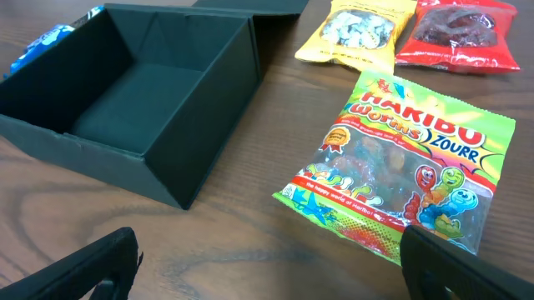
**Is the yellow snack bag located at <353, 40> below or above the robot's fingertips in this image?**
The yellow snack bag located at <353, 40> appears above the robot's fingertips in the image.

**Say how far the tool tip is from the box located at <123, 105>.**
12.1 in from the fingertips.

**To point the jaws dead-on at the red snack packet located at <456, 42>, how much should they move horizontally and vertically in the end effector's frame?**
The in-plane displacement from the gripper axis to the red snack packet located at <456, 42> amounts to 8.0 in right and 2.2 in up.

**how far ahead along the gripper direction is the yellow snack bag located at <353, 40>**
I'd say 10.4 in.

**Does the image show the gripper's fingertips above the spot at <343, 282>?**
Yes.

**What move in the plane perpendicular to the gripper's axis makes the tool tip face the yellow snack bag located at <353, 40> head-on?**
The offset is 4.0 in right and 2.2 in up.

